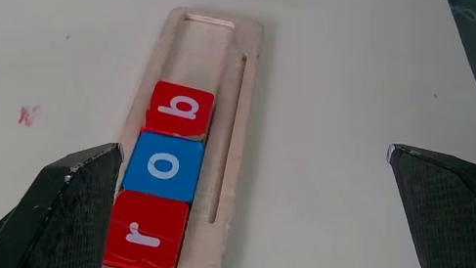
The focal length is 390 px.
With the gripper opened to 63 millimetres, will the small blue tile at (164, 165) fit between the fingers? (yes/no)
yes
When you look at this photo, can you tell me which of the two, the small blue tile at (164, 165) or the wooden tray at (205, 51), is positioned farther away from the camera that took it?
wooden tray
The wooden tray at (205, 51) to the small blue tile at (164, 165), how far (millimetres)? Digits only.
82
